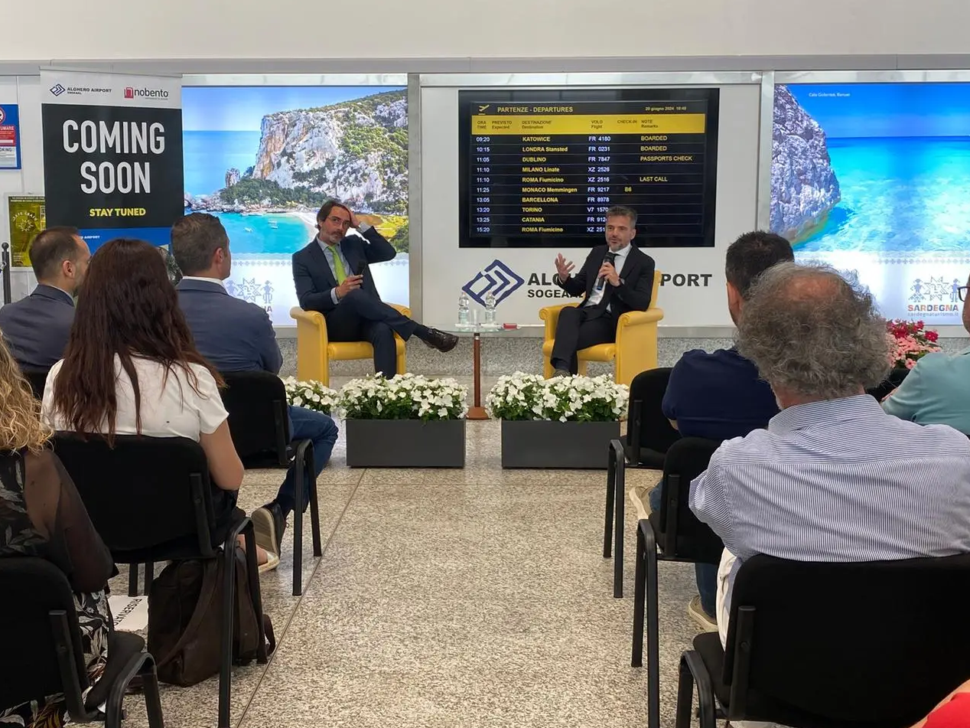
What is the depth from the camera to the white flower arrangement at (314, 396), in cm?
546.1
